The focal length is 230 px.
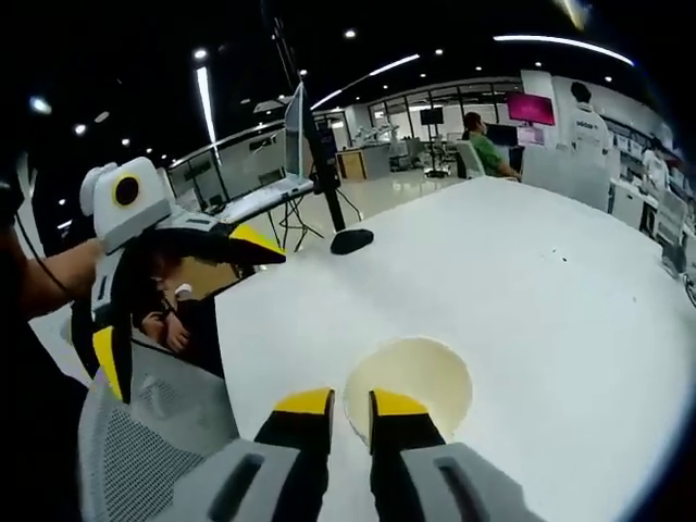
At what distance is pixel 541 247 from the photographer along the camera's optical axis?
1.177ft

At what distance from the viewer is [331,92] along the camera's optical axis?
14.081 feet

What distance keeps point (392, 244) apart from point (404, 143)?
5.023 metres

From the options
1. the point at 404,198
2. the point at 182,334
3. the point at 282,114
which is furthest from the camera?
the point at 282,114

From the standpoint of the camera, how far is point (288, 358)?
0.958 ft

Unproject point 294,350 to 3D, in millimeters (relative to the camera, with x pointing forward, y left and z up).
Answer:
(303, 75, -101)

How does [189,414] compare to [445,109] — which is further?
[445,109]

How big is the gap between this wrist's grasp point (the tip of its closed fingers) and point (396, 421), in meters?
0.051

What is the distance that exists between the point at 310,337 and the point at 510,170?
6.196ft

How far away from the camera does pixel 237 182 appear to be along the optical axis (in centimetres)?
510.9

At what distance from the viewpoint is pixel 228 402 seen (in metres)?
0.247

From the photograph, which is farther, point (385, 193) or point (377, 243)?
point (385, 193)

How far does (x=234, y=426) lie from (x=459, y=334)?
30.9 cm

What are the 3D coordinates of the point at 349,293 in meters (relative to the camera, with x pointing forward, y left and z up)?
(0.383, -0.002, -0.025)

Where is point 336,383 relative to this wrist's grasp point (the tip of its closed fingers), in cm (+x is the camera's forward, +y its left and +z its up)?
(11.9, 2.5, -6.7)

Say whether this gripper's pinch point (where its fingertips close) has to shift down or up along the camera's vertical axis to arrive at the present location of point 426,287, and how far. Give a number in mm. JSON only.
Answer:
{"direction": "up", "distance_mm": 40}

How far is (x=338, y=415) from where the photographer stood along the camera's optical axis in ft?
0.694

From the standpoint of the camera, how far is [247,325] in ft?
1.211

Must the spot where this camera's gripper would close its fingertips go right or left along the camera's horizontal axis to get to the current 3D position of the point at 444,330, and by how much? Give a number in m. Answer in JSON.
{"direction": "right", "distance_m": 0.113}

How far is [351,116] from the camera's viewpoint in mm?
5113

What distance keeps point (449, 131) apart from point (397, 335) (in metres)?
5.613

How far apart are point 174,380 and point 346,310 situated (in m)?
0.272

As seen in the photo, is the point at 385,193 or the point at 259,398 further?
the point at 385,193

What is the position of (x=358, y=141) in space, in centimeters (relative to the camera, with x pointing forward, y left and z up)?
(462.8, -23.1, 315.4)

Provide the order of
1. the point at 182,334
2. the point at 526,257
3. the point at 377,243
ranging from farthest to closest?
1. the point at 182,334
2. the point at 377,243
3. the point at 526,257

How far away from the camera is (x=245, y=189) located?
5.203 m

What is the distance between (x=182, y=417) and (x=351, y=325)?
262 mm
